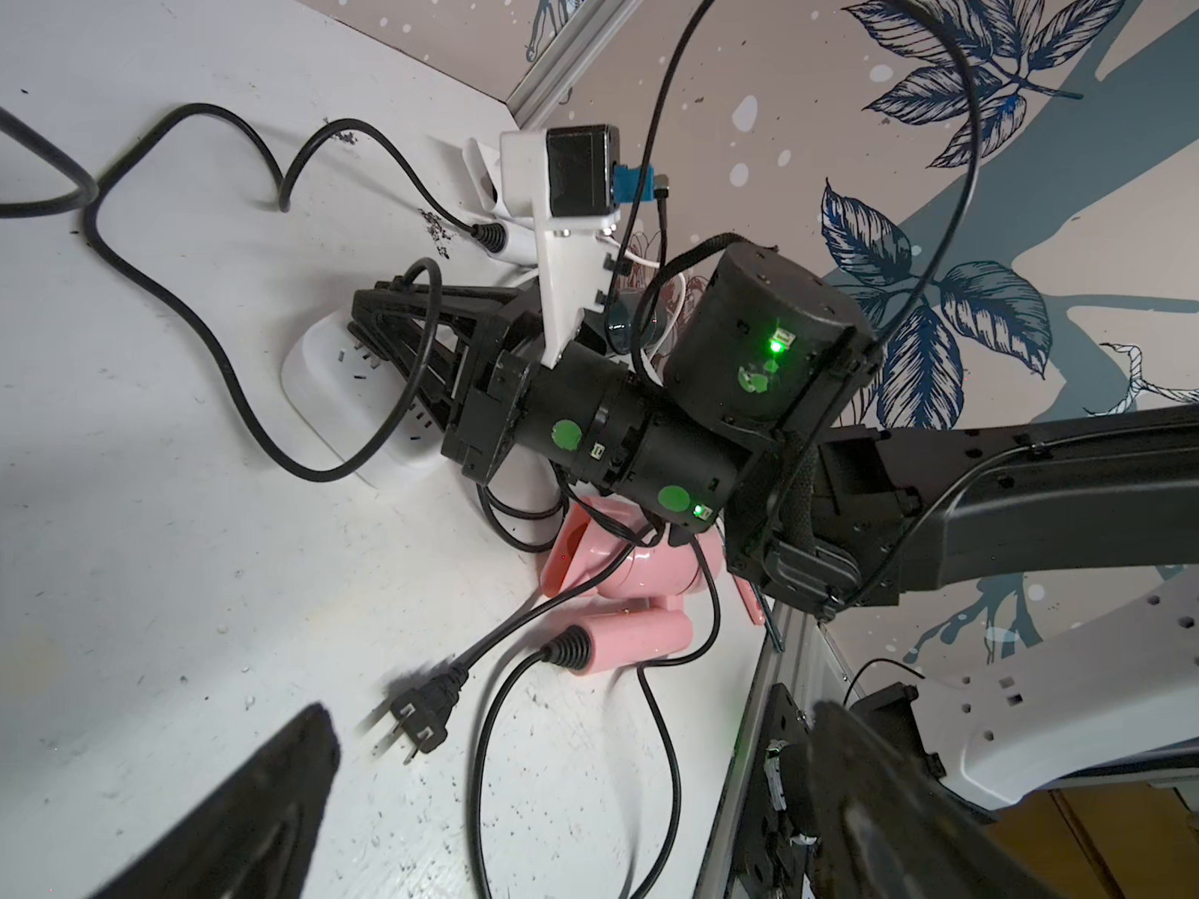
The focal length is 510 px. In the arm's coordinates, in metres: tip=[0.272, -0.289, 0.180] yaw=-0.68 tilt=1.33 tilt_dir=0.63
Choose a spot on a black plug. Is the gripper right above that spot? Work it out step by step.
Black plug: at (424, 706)
Spot straight below the gripper: (238, 828)
Gap right in the picture ≈ 0.056 m
Gap up in the picture ≈ 0.047 m
Picture right, in the arm's axes = (cos(yaw), sin(yaw)) = (cos(-0.68), sin(-0.68)) = (0.778, -0.629)
Picture up, in the arm's axes = (-sin(yaw), cos(yaw)) = (0.629, 0.778)
Move = gap right · picture right + gap up · picture up = 0.056 · (0.778, -0.629) + 0.047 · (0.629, 0.778) = (0.073, 0.001) m
Target = tip + move = (0.272, -0.289) + (0.073, 0.001) = (0.345, -0.288) m
Length of the move = √(0.073² + 0.001²) = 0.073 m
Lined up (within 0.02 m)? 0.073 ≥ 0.02, so no
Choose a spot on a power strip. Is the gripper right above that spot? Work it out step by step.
Power strip: at (344, 388)
Spot straight below the gripper: (238, 828)
Gap right in the picture ≈ -0.032 m (measured in the arm's xy plane; from this camera angle, the point appears right of the landing spot)
Gap up in the picture ≈ 0.167 m
Picture right, in the arm's axes = (cos(yaw), sin(yaw)) = (cos(-0.68), sin(-0.68)) = (0.778, -0.629)
Picture up, in the arm's axes = (-sin(yaw), cos(yaw)) = (0.629, 0.778)
Move = gap right · picture right + gap up · picture up = -0.032 · (0.778, -0.629) + 0.167 · (0.629, 0.778) = (0.080, 0.150) m
Target = tip + move = (0.272, -0.289) + (0.080, 0.150) = (0.352, -0.139) m
Length of the move = √(0.080² + 0.150²) = 0.170 m
Lined up (within 0.02 m)? 0.170 ≥ 0.02, so no
